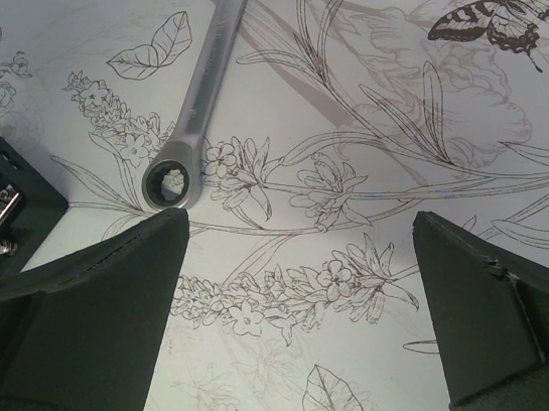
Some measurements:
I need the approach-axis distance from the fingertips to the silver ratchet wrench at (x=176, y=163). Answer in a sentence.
Only counting the approach direction, the silver ratchet wrench at (x=176, y=163) is forward of the fingertip plane by 7.7cm.
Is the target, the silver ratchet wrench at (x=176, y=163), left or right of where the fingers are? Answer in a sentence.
Horizontally, the silver ratchet wrench at (x=176, y=163) is offset from the gripper to the left.
